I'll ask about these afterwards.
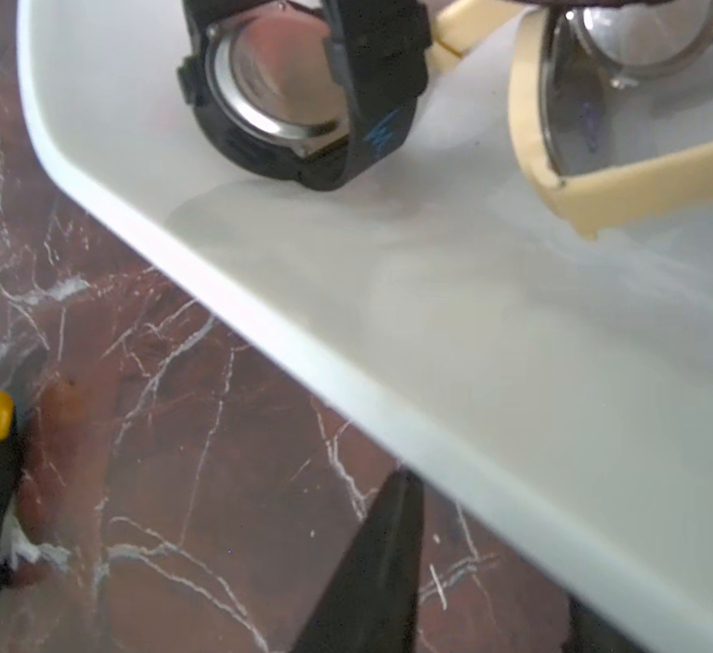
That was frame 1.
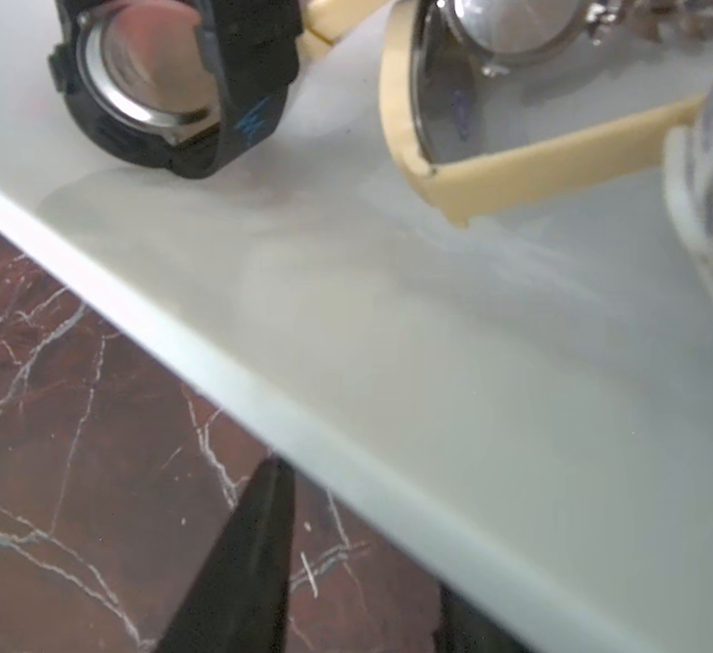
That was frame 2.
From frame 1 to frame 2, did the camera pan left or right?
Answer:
right
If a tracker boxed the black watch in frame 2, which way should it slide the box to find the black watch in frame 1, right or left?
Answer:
right
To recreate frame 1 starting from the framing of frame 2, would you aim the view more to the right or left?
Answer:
left
